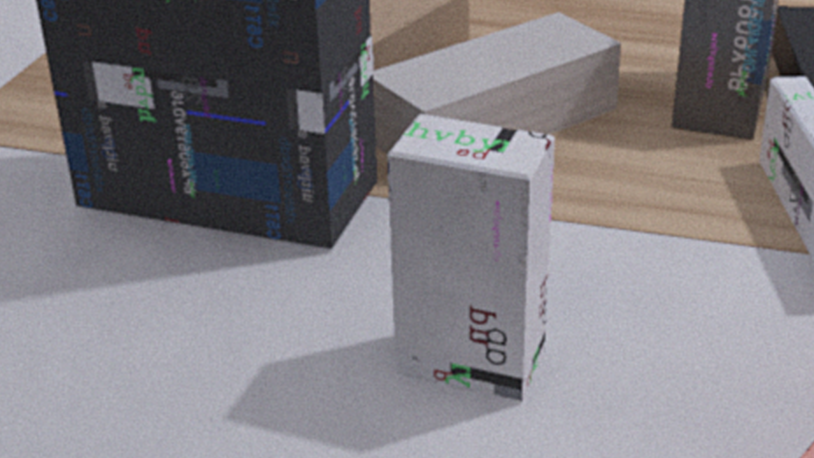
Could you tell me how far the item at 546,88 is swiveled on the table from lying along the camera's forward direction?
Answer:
~56°
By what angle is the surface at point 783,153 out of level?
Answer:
~90°
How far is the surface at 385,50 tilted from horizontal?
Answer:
~89°
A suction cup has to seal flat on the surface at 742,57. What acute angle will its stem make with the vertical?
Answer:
~90°
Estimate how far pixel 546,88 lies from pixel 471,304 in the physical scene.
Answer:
~12.4 centimetres
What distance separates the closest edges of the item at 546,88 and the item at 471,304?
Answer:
~6.9 centimetres
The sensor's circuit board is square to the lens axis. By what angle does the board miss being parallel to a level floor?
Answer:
~57°
